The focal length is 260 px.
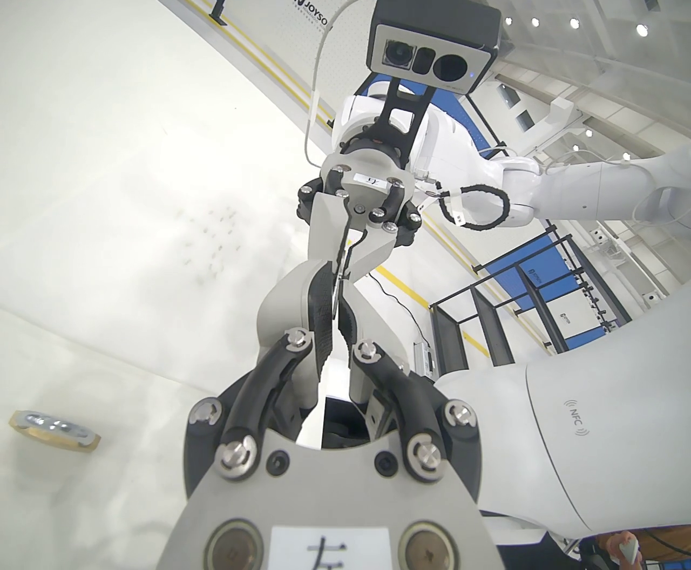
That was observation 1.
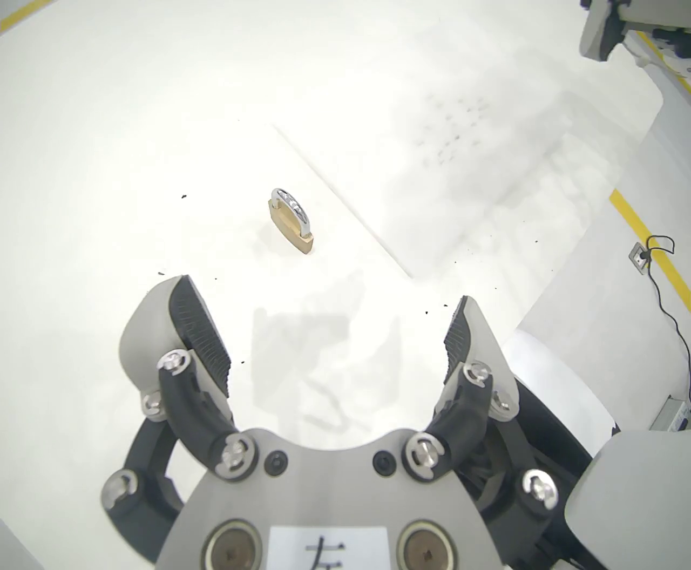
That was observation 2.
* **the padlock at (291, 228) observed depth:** 8 inches
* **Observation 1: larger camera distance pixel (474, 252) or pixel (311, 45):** pixel (474, 252)
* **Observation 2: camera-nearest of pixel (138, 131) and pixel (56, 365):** pixel (56, 365)
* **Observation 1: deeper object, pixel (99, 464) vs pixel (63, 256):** pixel (63, 256)
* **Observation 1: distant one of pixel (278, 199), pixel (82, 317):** pixel (278, 199)
